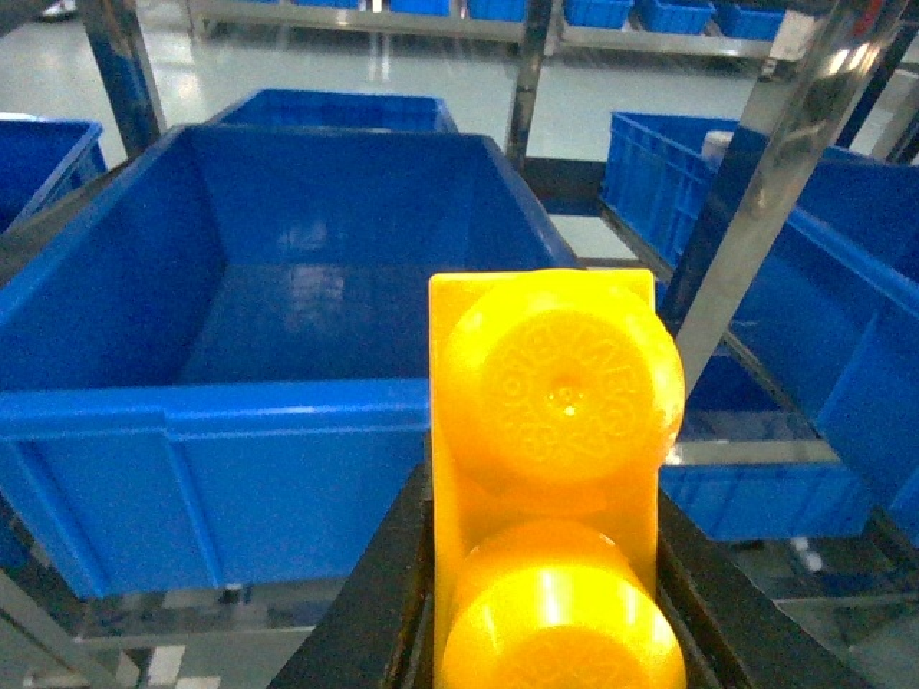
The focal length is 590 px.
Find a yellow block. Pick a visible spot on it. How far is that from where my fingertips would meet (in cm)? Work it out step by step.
Where the fingertips would meet: at (522, 489), depth ≈ 10.0 cm
Yellow block: at (553, 474), depth ≈ 6.7 cm
Ahead = object depth - fingertip depth = 6.7 - 10.0 = -3.3 cm
Right of the fingertips ≈ 0.1 cm
Down from the fingertips ≈ -0.9 cm
Total distance = √(ahead² + right² + down²) = √((-3.3)² + 0.1² + (-0.9)²) = 3.4 cm
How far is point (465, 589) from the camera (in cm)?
6.8
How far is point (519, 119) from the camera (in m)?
1.02
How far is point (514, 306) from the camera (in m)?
0.07
